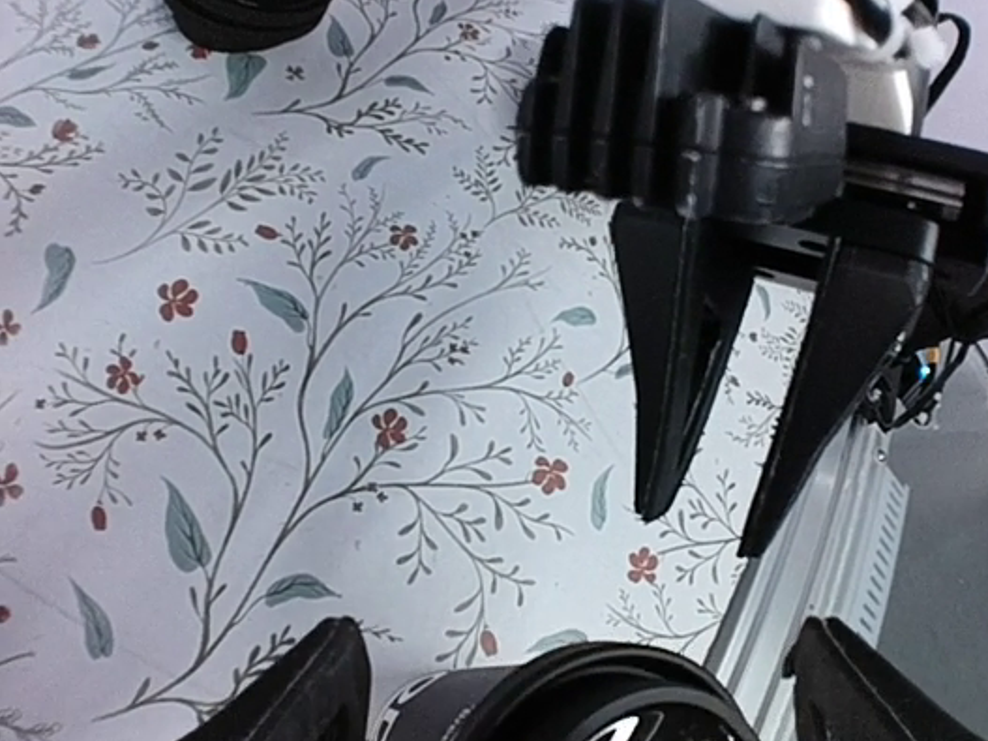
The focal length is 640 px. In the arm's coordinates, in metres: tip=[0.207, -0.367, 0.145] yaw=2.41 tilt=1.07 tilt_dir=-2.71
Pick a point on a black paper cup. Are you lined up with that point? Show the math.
Black paper cup: pixel (632, 715)
Where the gripper would land if lowered straight down: (347, 639)
Offset right in the image ≈ 0.026 m
Offset up in the image ≈ -0.013 m
Image right, in the arm's axes = (cos(yaw), sin(yaw)) = (cos(2.41), sin(2.41)) = (-0.744, 0.668)
Image up, in the arm's axes = (-sin(yaw), cos(yaw)) = (-0.668, -0.744)
Move = offset right × image right + offset up × image up = 0.026 × (-0.744, 0.668) + (-0.013) × (-0.668, -0.744) = (-0.011, 0.027) m
New position = tip + move = (0.207, -0.367) + (-0.011, 0.027) = (0.196, -0.340) m
Length of the move = √((-0.011)² + 0.027²) = 0.029 m
Lined up (within 0.02 m)? 0.029 ≥ 0.02, so no
